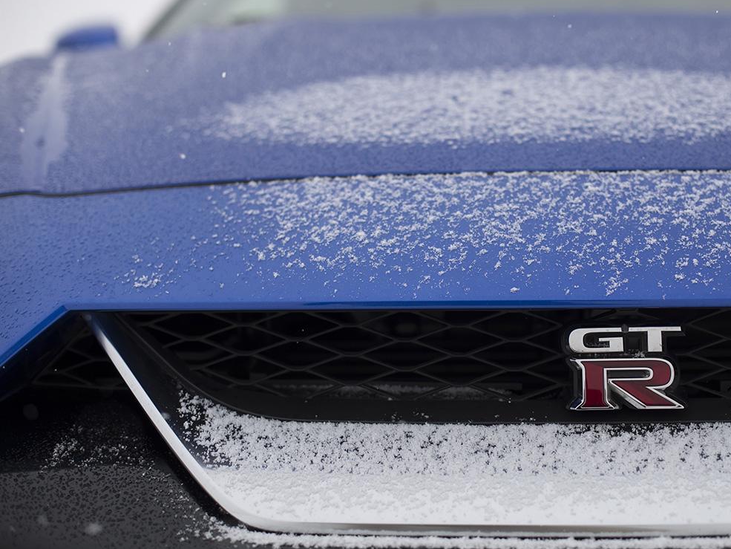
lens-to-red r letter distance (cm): 102.4
